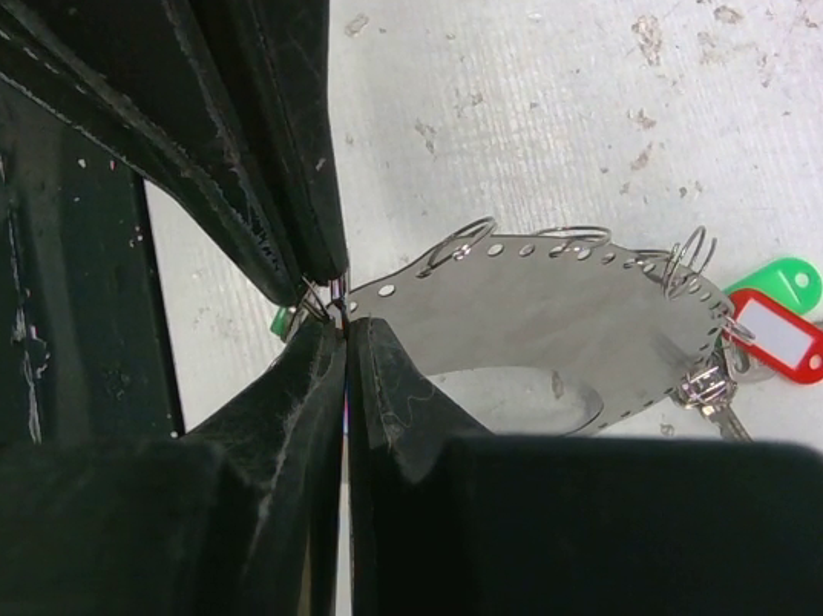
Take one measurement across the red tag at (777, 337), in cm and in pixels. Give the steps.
Physical span: about 2.2 cm
Opposite edges: (763, 361), (793, 313)
Span in pixels = sqrt((793 - 763)^2 + (361 - 313)^2) = 57 px
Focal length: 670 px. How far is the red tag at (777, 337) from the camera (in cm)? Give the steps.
Depth = focal length * physical span / span in pixels = 670 * 2.2 / 57 = 25.9 cm
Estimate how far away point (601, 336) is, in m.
0.200
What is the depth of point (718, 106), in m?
0.269
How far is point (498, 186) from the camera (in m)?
0.277
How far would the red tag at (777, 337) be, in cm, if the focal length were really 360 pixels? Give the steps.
Depth = focal length * physical span / span in pixels = 360 * 2.2 / 57 = 13.9 cm
